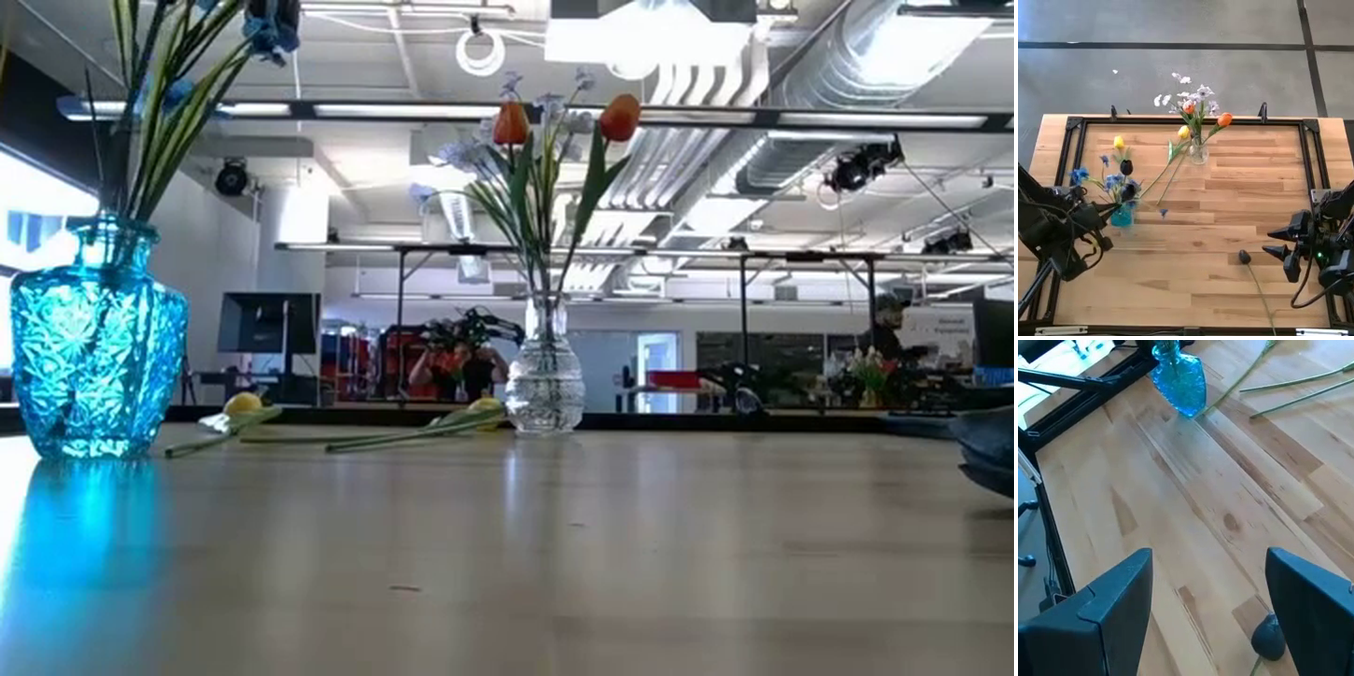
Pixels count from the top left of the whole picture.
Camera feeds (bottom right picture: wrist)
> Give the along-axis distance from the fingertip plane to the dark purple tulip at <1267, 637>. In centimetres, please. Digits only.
15.3
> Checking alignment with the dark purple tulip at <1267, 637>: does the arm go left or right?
right
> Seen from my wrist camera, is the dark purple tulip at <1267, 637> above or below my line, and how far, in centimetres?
18.2 down
